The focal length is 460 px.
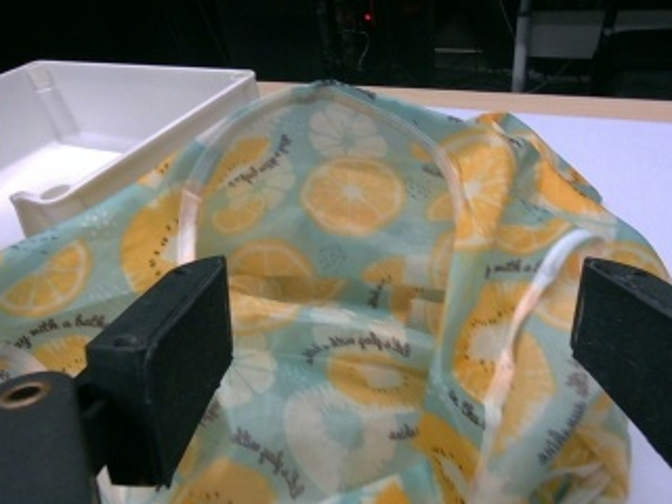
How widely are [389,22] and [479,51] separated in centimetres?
42.5

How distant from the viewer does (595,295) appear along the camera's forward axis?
0.086 m

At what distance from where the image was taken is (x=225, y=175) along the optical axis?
208mm

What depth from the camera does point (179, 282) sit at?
8.7cm

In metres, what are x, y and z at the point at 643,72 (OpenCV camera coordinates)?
(0.649, -0.379, 0.921)

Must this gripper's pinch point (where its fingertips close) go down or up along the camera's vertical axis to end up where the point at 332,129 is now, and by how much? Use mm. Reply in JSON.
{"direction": "up", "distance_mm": 63}

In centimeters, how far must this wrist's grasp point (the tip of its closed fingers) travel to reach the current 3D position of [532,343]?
6.7

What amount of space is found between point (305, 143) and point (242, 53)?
155.1cm

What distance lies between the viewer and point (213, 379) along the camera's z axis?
0.088 m

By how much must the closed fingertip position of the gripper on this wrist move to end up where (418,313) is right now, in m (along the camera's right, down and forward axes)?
(0.025, 0.023, 0.105)

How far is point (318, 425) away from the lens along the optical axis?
0.579 feet

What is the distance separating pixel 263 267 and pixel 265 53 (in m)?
1.555

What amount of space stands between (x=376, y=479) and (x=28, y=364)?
14.4 centimetres

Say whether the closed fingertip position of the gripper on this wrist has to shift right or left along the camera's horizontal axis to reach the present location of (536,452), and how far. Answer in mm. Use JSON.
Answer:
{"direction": "right", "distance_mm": 42}

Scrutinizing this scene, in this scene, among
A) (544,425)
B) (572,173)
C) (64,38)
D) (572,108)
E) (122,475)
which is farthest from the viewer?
(64,38)

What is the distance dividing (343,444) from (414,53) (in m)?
1.804

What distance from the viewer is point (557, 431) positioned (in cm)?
12.7

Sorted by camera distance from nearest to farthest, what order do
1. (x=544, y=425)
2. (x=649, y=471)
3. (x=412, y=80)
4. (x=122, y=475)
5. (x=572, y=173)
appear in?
(x=122, y=475) → (x=544, y=425) → (x=649, y=471) → (x=572, y=173) → (x=412, y=80)

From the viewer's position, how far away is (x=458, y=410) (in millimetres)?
143

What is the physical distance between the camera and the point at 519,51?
1.519 meters

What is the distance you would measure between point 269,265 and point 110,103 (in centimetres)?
35.4

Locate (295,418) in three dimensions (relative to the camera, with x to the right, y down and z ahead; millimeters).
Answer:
(-16, 64, 177)

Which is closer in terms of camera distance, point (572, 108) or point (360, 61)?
point (572, 108)

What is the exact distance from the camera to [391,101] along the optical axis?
0.634 ft

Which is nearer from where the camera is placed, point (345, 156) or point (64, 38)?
point (345, 156)

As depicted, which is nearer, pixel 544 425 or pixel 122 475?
pixel 122 475

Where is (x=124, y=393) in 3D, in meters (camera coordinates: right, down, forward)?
(-0.030, 0.020, 0.066)
